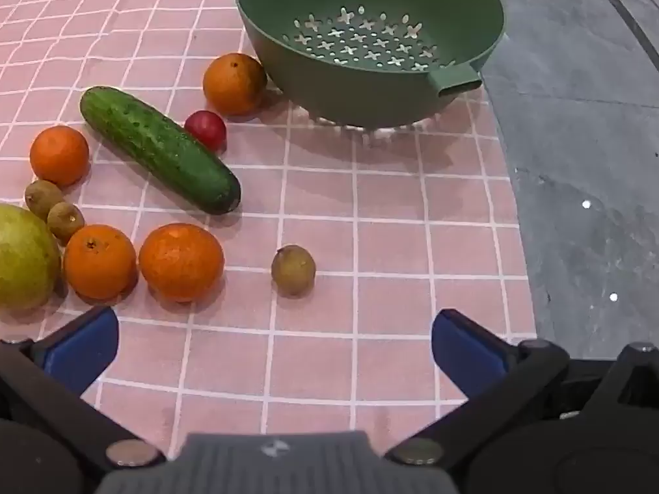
(1) To list the green colander after the cucumber when naming things across the image from one edge to the other, which edge, left or right, do you begin at?
Solution: Left.
(2) Once the image is turned upside down by a half-turn rotation, is the cucumber on the left or right of the green colander?
Solution: Right.
